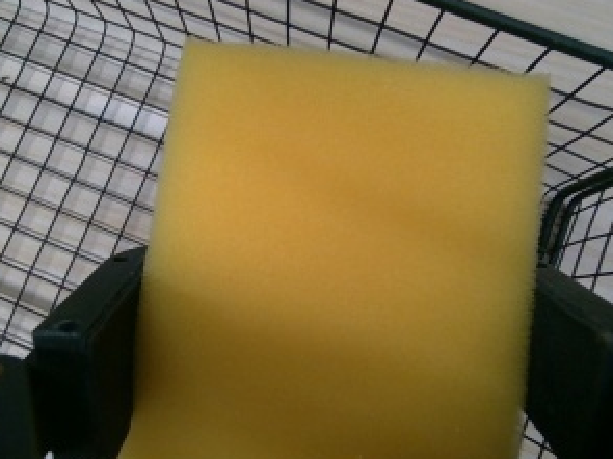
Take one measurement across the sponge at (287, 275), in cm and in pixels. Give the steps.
Physical size ≈ 6.8 cm
Endpoints: (145, 261), (530, 299)
Size in pixels = √((530 - 145)² + (299 - 261)²) = 387 px
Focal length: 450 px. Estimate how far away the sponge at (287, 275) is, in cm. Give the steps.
Depth = focal length × physical size / size in pixels = 450 × 6.8 / 387 = 7.9 cm
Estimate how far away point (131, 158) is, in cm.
17.6
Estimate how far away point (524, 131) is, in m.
0.078
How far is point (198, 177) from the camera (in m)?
0.081
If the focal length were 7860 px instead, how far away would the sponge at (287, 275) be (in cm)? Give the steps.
Depth = focal length × physical size / size in pixels = 7860 × 6.8 / 387 = 138.1 cm
